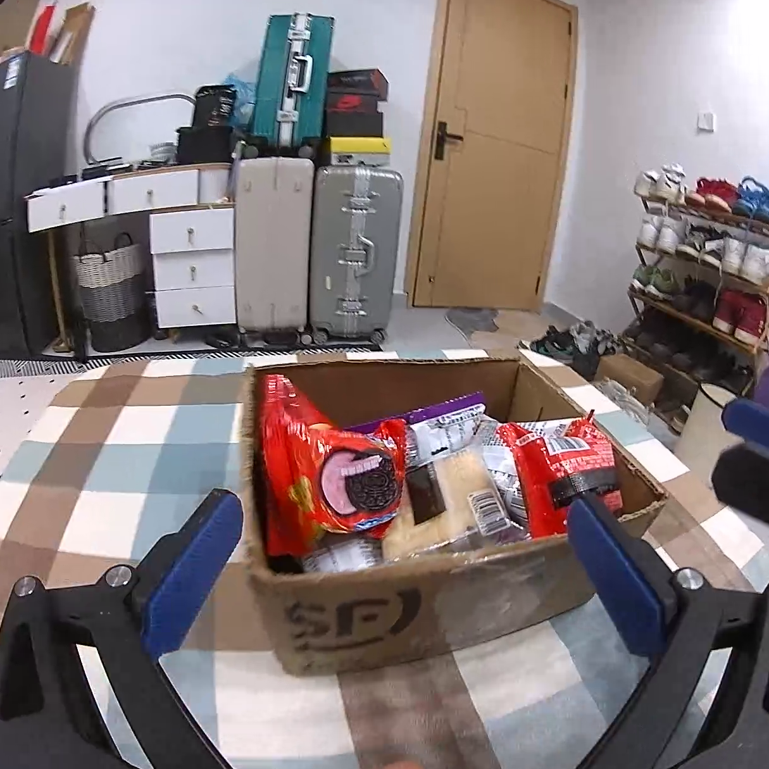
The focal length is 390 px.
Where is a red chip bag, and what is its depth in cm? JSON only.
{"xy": [331, 480], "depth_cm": 16.7}
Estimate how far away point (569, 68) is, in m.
1.68
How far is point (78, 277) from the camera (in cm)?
118.2
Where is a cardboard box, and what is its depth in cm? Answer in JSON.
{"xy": [619, 368], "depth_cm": 132.0}
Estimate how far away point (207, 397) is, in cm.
37.9
